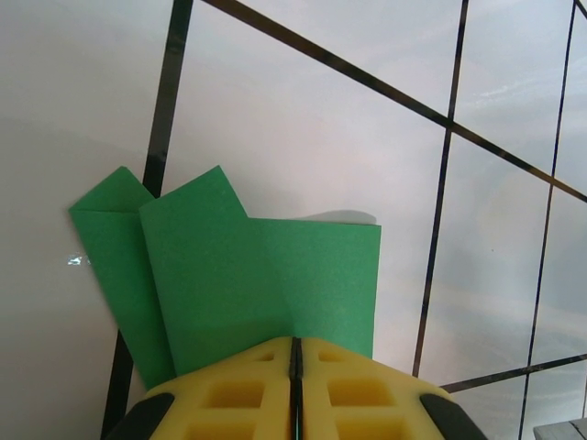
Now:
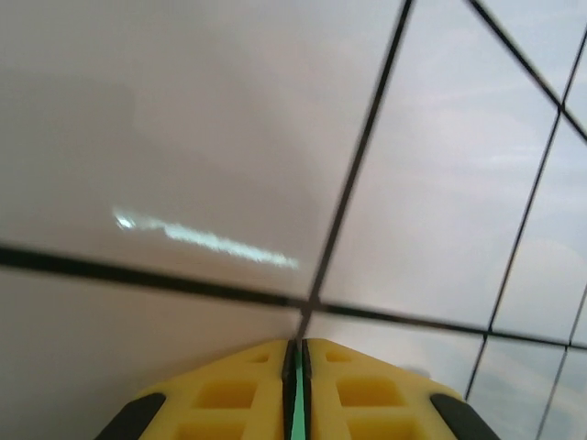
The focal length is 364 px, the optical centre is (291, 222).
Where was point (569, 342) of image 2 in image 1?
[552, 177]
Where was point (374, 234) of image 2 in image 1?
out of view
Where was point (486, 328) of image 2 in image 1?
[447, 117]
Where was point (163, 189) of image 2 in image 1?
out of view
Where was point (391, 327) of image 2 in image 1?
[316, 63]
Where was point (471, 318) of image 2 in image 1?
[424, 96]
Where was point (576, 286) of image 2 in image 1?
[546, 108]
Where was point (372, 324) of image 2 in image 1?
[288, 47]
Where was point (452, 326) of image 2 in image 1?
[401, 97]
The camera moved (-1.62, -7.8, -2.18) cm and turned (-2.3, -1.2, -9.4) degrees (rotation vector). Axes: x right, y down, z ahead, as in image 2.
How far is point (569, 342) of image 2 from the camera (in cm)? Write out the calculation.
Match in image 1: (552, 177)
Lens distortion: small
Without the rotation = (552, 177) rotated by (2.3, 1.2, 9.4) degrees = (570, 206)
Parallax in y = 206 − 342 = -136 px
Pixels from centre = 206 − 222 = -16 px
Depth = (focal length × move down − pixels from centre × move ahead) / parallax = (364 × (-7.8) − (-16) × (-2.18)) / (-136) = (-2839.2 − 34.88) / (-136) = -2874.08 / (-136) = 21.1 cm
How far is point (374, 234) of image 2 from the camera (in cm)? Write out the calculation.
Match in image 1: out of view, so can't triangulate
Depth ≈ 10.3 cm
